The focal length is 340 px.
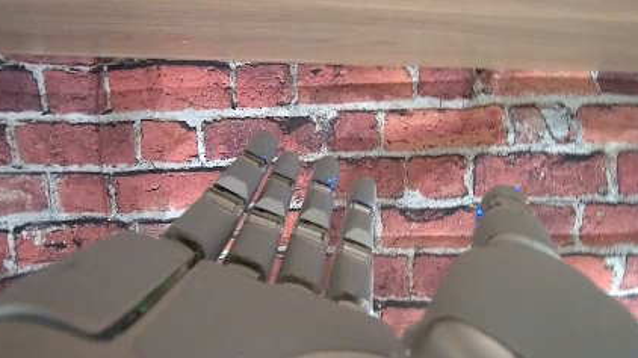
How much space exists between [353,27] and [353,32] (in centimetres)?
1.2

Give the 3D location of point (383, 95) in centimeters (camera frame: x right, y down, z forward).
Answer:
(10.0, -11.7, 53.2)

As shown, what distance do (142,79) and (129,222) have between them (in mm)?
202

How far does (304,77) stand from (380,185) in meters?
0.194

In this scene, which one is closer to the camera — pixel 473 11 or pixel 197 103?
pixel 473 11

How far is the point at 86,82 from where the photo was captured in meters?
0.523

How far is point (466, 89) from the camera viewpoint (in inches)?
20.47

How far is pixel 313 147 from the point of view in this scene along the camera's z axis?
0.547 metres

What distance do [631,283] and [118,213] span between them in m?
0.775

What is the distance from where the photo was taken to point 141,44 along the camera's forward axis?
43.4 cm

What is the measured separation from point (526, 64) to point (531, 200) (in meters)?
0.178

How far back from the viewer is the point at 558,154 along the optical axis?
0.490 meters

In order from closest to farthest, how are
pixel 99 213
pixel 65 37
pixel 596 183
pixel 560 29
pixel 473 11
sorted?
1. pixel 473 11
2. pixel 560 29
3. pixel 65 37
4. pixel 596 183
5. pixel 99 213

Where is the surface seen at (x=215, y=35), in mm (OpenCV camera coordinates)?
(-119, -151, 403)

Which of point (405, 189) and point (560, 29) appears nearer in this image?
point (560, 29)

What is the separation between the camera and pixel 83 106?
524 millimetres

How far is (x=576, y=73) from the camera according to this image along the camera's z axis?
50.9cm

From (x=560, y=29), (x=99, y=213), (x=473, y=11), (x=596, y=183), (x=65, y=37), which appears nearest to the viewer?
(x=473, y=11)

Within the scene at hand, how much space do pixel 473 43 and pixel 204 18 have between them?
0.308 meters

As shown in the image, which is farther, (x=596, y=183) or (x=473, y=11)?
(x=596, y=183)

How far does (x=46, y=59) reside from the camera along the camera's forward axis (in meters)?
0.498

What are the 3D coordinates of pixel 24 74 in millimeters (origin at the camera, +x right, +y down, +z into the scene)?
(-425, -137, 503)

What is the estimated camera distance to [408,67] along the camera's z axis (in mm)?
530
